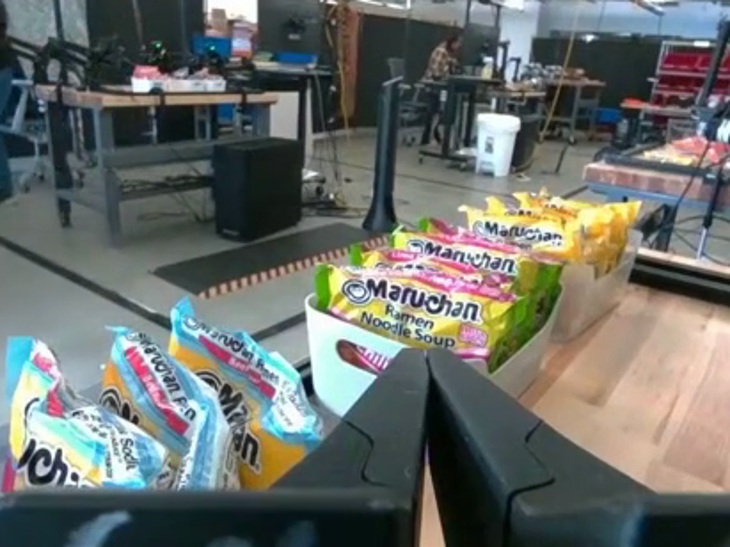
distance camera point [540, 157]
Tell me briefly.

Its depth is about 5.70 meters.

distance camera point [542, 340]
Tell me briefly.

Its depth is about 0.46 meters.

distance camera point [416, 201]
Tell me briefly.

Its depth is about 4.47 meters.

